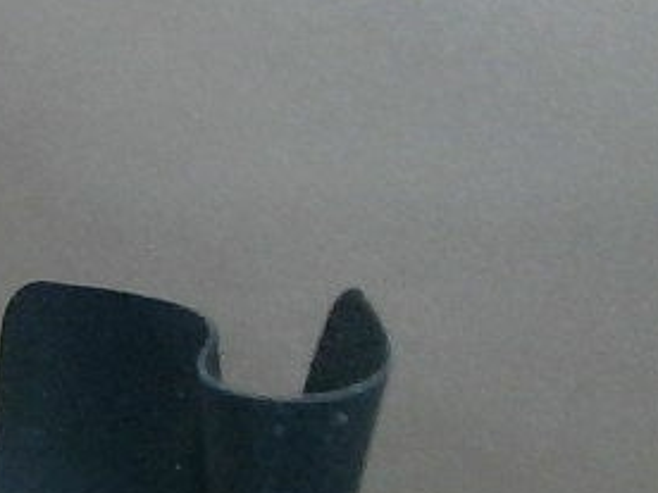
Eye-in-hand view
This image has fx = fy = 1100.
Between the spot at <380, 229> and the spot at <535, 177>, how far is it (centimetres)? Answer: 3.4 centimeters
Quick one: depth of the spot at <251, 479> (centimetres)? Answer: 14.3 centimeters
Could you estimate how far the spot at <535, 177> is from the camera (centimetres)? Answer: 24.1 centimeters
Camera distance of the spot at <199, 141> (centimetres)? Answer: 24.4 centimeters
What depth does the camera see the spot at <380, 229> at (centimetres)? Answer: 24.1 centimeters
Compute the norm of the vector from the spot at <199, 141> to the spot at <251, 479>. Measure in centimetres. Answer: 11.6 centimeters
From this vantage point, how far off is the spot at <106, 115> (centimetres)? Answer: 24.6 centimeters
